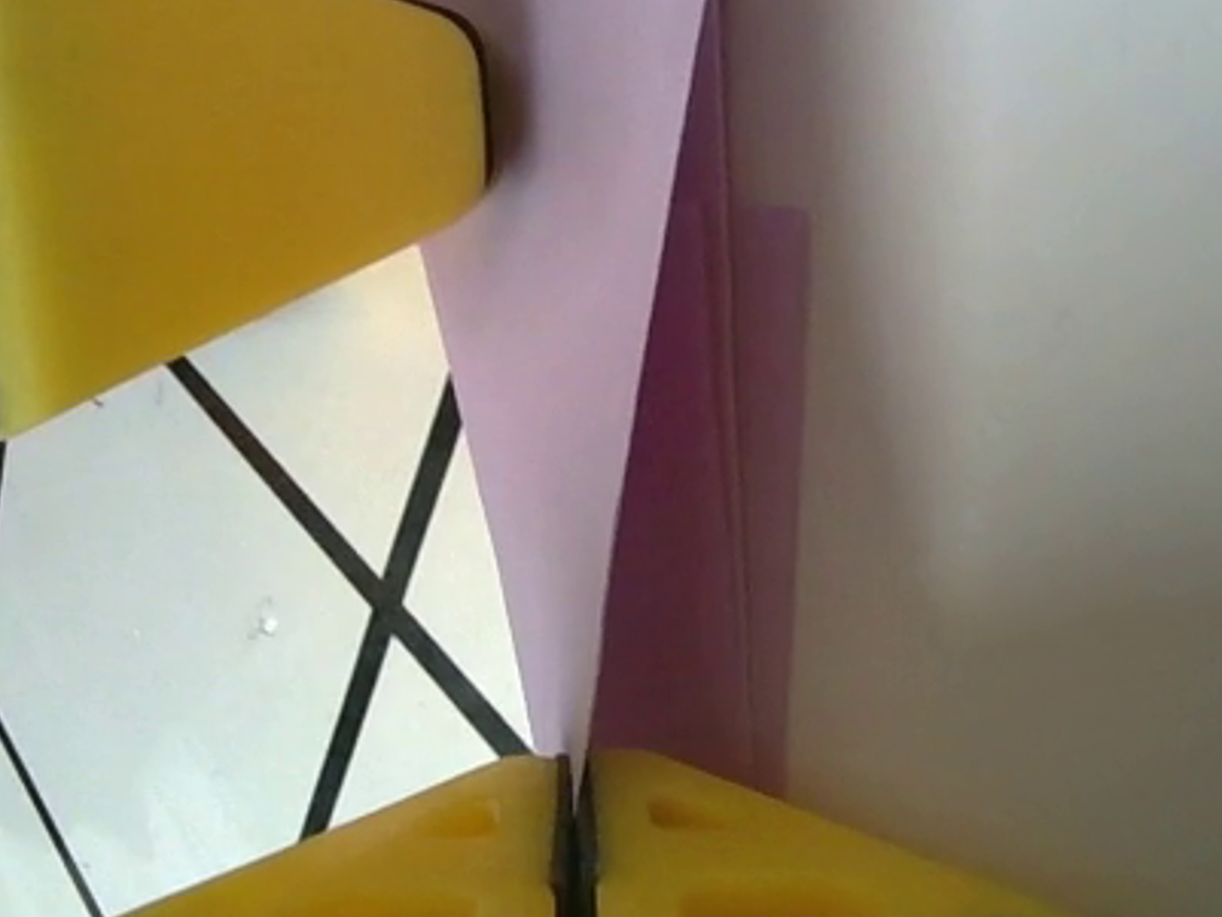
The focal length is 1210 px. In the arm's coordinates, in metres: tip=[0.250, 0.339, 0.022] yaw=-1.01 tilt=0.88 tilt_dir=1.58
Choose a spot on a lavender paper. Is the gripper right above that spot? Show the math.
Lavender paper: at (598, 86)
Spot straight below the gripper: (677, 774)
Offset right in the image ≈ -0.001 m
Offset up in the image ≈ 0.057 m
Image right, in the arm's axes = (cos(yaw), sin(yaw)) = (cos(-1.01), sin(-1.01)) = (0.532, -0.847)
Image up, in the arm's axes = (-sin(yaw), cos(yaw)) = (0.847, 0.532)
Move = offset right × image right + offset up × image up = -0.001 × (0.532, -0.847) + 0.057 × (0.847, 0.532) = (0.048, 0.031) m
New position = tip + move = (0.250, 0.339) + (0.048, 0.031) = (0.298, 0.370) m
Length of the move = √(0.048² + 0.031²) = 0.057 m
Lined up (within 0.02 m)? 0.057 ≥ 0.02, so no
